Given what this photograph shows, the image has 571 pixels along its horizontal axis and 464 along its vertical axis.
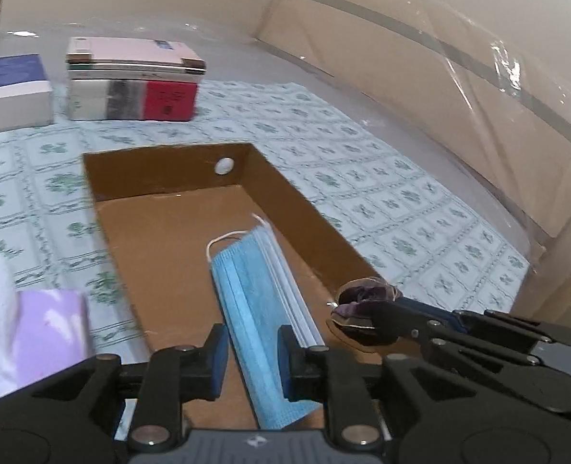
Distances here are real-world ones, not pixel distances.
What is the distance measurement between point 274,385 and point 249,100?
2.296 feet

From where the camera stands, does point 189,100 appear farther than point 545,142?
No

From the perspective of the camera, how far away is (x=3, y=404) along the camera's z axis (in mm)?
53

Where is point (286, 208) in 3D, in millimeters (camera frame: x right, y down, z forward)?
(1, -28, 412)

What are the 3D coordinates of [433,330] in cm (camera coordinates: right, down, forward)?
(8.2, 5.3, 17.9)

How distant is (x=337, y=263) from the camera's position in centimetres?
35.9

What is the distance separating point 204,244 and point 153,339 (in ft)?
0.428

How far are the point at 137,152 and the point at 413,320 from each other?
12.23 inches

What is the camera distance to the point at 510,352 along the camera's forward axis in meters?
0.146

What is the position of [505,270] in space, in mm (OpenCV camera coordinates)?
(445, 72, 621)

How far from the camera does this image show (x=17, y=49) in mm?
674

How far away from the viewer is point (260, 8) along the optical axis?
59.63 inches

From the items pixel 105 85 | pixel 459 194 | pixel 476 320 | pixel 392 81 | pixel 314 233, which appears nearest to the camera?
pixel 476 320

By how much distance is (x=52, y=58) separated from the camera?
0.667 meters

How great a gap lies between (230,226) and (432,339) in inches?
11.07

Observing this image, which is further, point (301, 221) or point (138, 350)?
point (301, 221)

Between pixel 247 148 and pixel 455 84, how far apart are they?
0.977 meters

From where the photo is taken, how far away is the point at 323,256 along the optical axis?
0.375 m

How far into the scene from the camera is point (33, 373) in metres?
0.143

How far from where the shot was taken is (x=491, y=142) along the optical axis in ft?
3.339

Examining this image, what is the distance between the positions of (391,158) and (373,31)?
0.745 m

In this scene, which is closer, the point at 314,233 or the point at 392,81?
the point at 314,233

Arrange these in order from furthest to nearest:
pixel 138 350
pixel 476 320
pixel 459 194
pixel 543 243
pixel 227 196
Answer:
pixel 543 243 > pixel 459 194 > pixel 227 196 > pixel 138 350 > pixel 476 320
